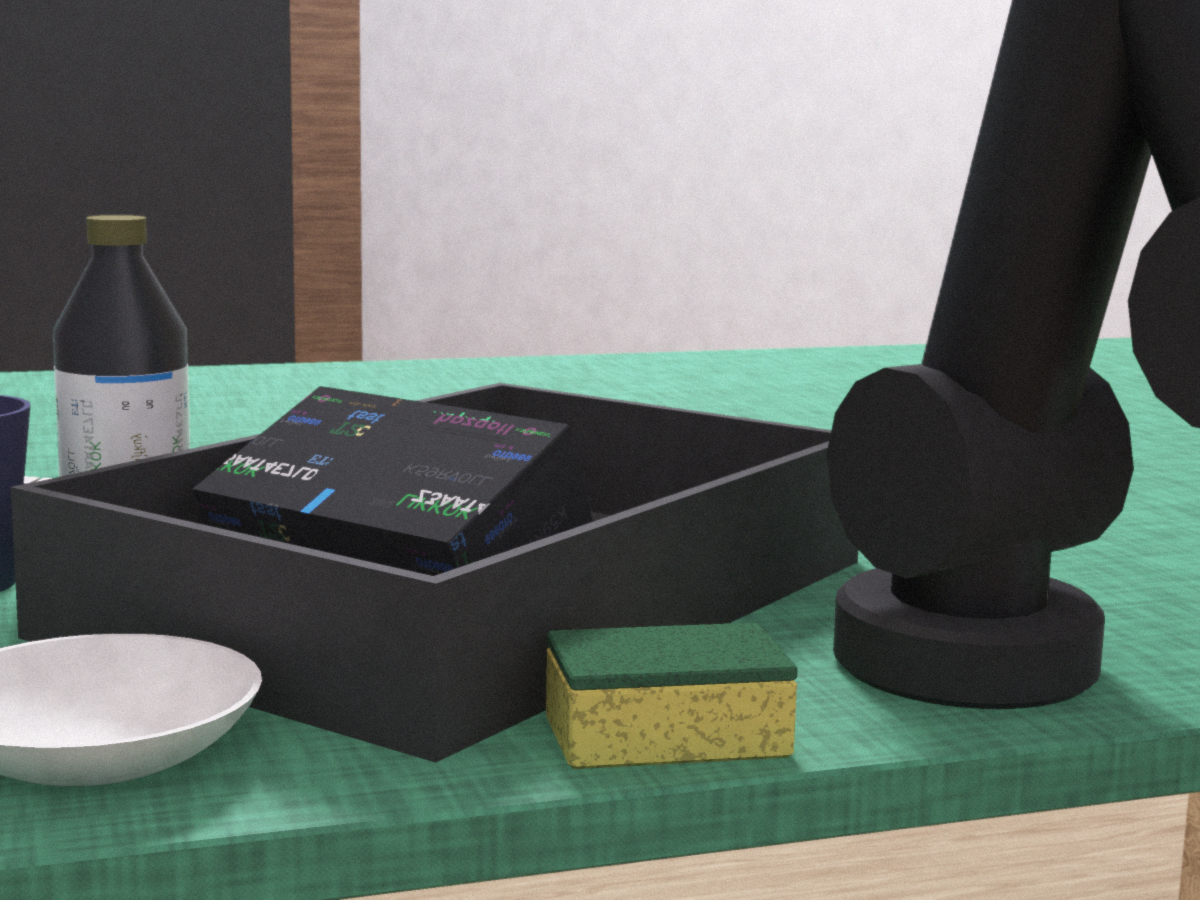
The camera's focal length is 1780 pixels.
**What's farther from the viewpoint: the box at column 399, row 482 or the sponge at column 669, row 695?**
the box

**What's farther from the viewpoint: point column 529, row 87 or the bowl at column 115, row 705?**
point column 529, row 87

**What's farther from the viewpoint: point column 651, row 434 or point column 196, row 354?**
point column 196, row 354

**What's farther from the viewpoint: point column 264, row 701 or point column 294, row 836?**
point column 264, row 701

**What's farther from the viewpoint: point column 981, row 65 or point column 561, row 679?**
point column 981, row 65

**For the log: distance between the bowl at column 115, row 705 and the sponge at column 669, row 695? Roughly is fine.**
24 centimeters

